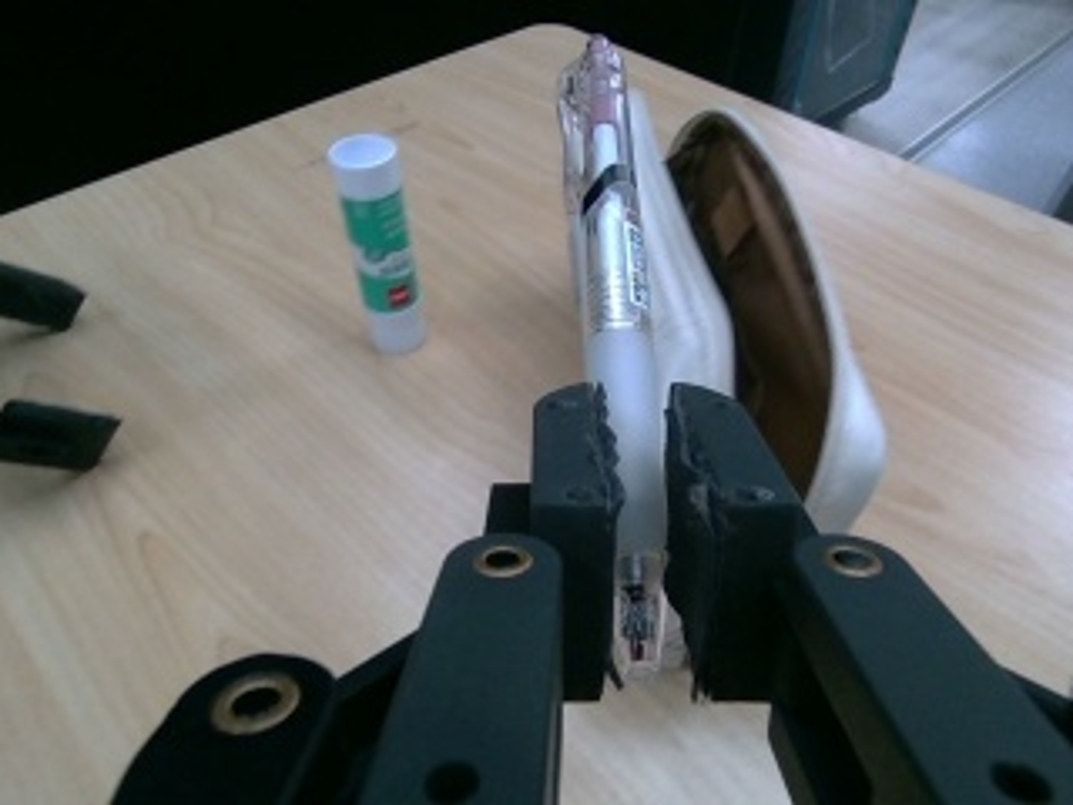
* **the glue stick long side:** 9.4 cm
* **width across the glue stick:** 2.1 cm
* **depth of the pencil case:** 23.9 cm
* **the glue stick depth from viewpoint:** 27.4 cm
